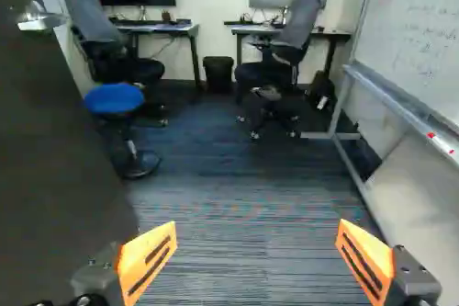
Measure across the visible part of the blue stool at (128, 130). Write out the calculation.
Real span ≈ 59.6 cm
Endpoints: (107, 85), (148, 173)
Span in the image = √((148 − 107)² + (173 − 85)²) = 97 px
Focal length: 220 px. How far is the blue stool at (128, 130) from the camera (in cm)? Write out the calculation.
Depth = focal length × real span / span in the image = 220 × 59.6 / 97 = 135.2 cm
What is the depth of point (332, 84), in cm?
251.0
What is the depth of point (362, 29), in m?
1.441
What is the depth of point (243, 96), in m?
2.871
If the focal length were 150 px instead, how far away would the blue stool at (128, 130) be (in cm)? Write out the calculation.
Depth = focal length × real span / span in the image = 150 × 59.6 / 97 = 92.2 cm
